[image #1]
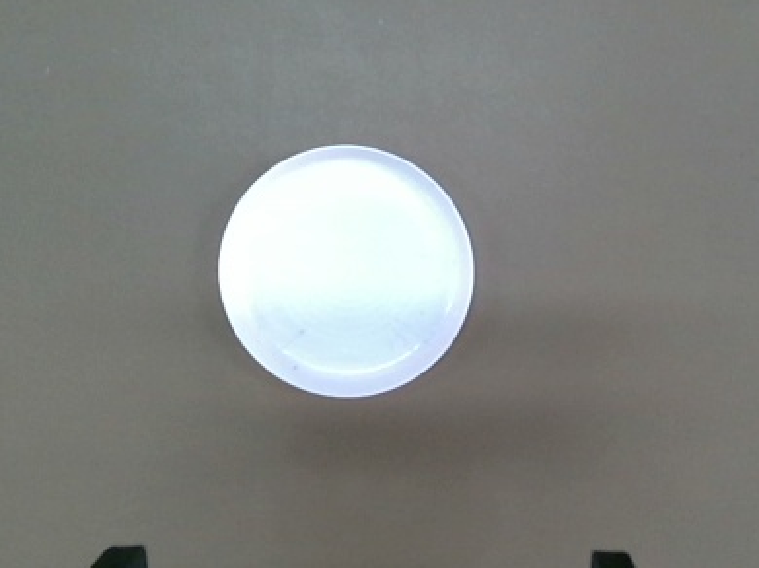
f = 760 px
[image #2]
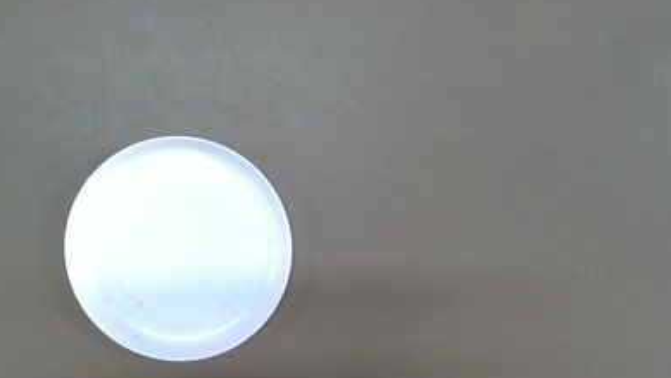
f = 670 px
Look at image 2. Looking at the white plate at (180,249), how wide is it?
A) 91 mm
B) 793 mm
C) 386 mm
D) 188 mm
D) 188 mm
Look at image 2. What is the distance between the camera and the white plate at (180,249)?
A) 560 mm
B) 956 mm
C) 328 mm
A) 560 mm
